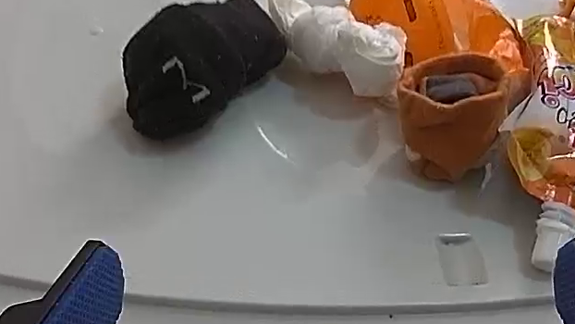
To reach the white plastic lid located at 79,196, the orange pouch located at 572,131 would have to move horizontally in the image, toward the left.
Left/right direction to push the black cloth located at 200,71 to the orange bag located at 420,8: right.
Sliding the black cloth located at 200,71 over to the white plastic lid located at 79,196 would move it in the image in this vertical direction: down.
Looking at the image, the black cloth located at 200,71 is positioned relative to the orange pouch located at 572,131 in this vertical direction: up.
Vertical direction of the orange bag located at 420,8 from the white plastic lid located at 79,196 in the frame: up
